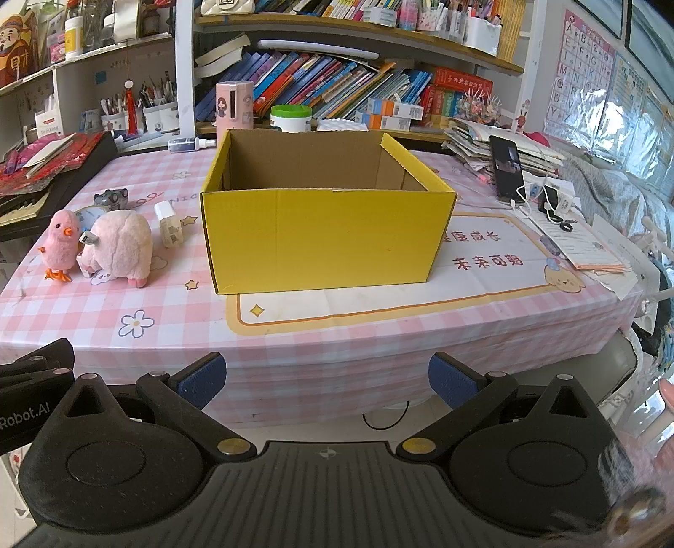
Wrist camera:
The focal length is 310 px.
Estimate the true distance between the spot at pixel (391, 181) and the spot at pixel (557, 250). [centimetres] -> 34.2 cm
Estimate how far from the lens the spot at pixel (387, 65) is. [centimetres] -> 69.8 cm
Say how far the spot at pixel (387, 65) is from the spot at pixel (164, 223). [centimetres] -> 71.9 cm
